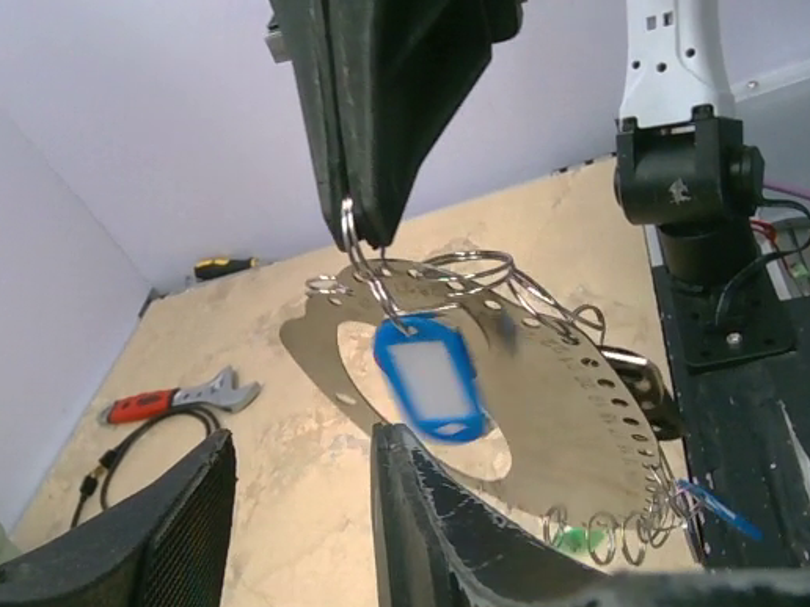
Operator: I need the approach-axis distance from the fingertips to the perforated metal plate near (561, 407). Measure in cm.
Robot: 1.5
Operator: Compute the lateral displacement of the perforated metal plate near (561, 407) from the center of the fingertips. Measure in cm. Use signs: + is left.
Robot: -6.1
